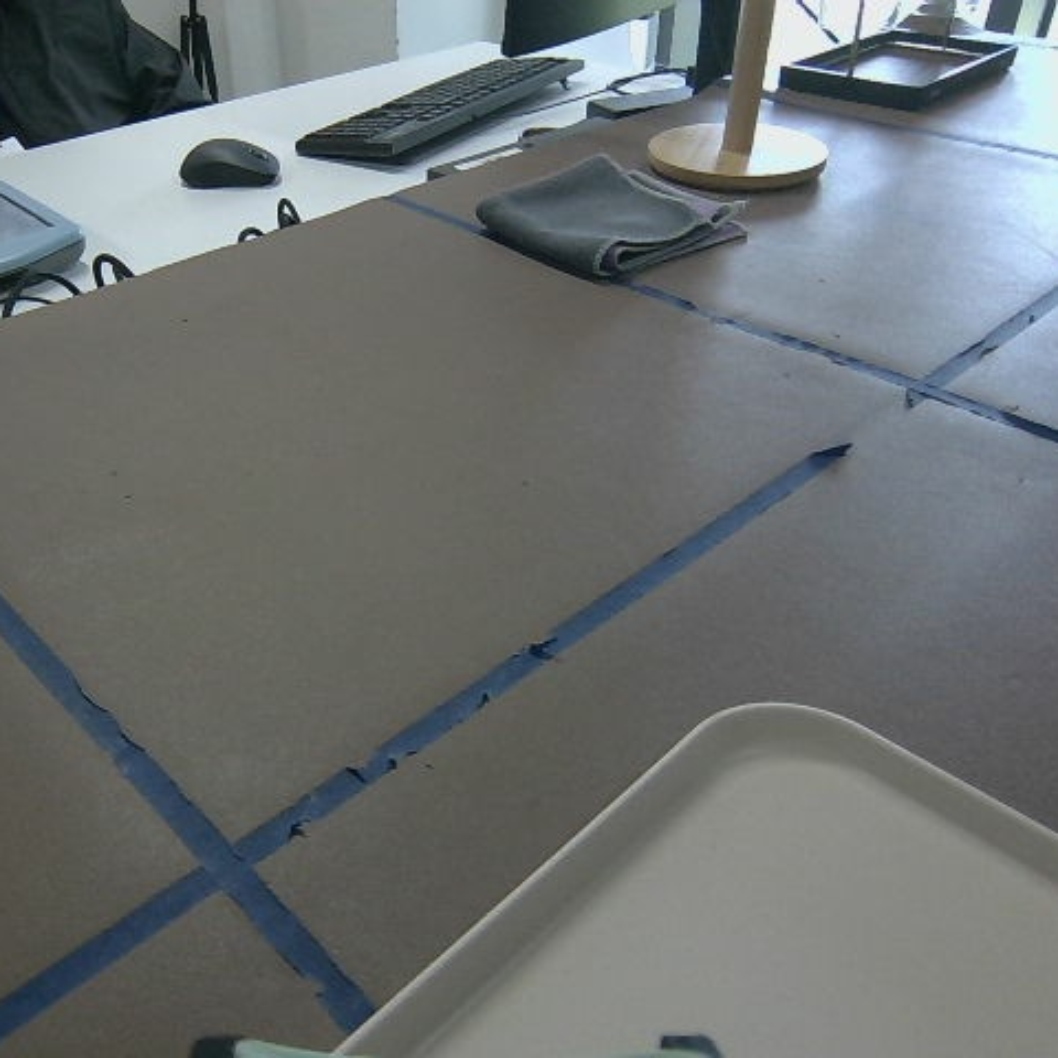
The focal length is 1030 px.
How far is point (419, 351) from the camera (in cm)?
53.9
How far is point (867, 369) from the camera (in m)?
0.507
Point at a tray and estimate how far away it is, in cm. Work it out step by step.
Location: (902, 67)
Edge pixels: (802, 59), (984, 78)
Size in pixels = √((984 − 802)² + (78 − 59)²) = 183 px
True size ≈ 16.0 cm
Depth = focal length × true size ÷ size in pixels = 1030 × 16.0 ÷ 183 = 90.1 cm
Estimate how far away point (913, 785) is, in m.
0.290
